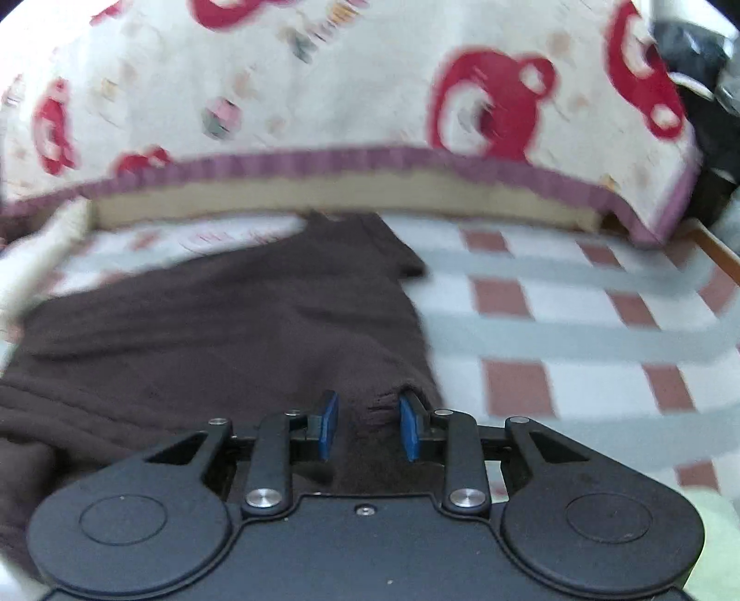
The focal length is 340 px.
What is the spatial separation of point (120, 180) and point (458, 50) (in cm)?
66.2

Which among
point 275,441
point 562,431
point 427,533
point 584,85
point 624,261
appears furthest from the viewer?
point 624,261

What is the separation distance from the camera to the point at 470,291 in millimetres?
401

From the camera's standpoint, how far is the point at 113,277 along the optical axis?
1.553 feet

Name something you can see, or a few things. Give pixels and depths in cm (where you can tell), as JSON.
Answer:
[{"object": "checked mat", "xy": [555, 324], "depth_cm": 35.5}, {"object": "sweater", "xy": [231, 333]}]

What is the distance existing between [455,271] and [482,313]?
0.269 ft

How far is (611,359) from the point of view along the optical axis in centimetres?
31.1

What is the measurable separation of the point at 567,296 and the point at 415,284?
0.202 metres

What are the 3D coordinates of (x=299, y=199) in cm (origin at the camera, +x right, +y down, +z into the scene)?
(-11.2, -20.1, 55.7)

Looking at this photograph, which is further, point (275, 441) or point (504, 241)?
point (504, 241)

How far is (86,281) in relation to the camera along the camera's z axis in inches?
18.68

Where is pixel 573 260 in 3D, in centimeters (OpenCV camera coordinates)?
(31.7, -8.6, 44.9)

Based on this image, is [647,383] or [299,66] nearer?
[647,383]

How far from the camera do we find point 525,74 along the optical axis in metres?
0.363

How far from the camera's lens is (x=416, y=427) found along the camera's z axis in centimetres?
9.7

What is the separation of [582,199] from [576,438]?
0.424 meters

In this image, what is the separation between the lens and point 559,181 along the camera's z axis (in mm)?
466

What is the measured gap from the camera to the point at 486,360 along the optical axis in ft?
1.064
